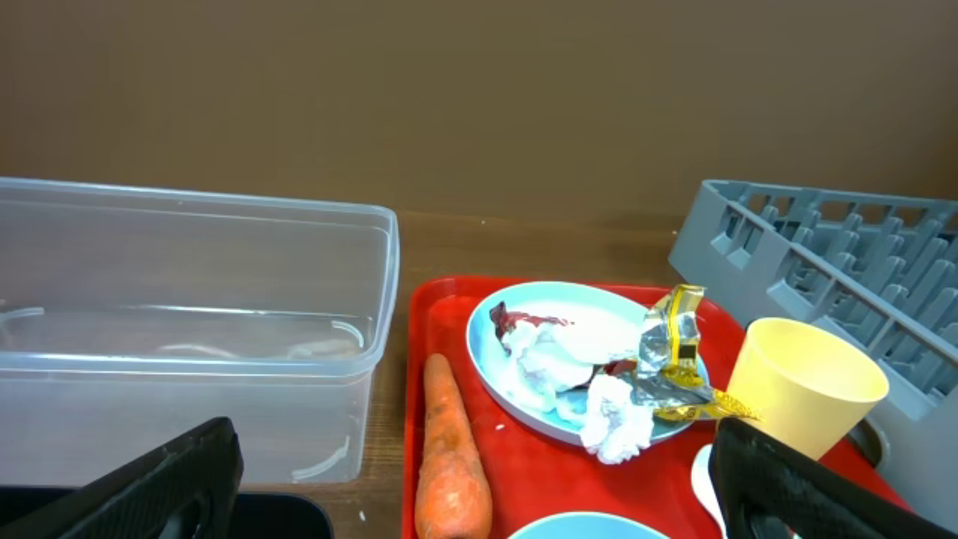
Input: Which way should the end effector shift to line up with the orange carrot, left or right?
Output: I'm going with left.
Input: What's the fingertip-to-target distance if the target is the plate near (563,298)?
Output: About 0.359 metres from the plate near (563,298).
Input: Along the approach direction, how far is the orange carrot past the fingertips?
Output: Approx. 0.086 metres.
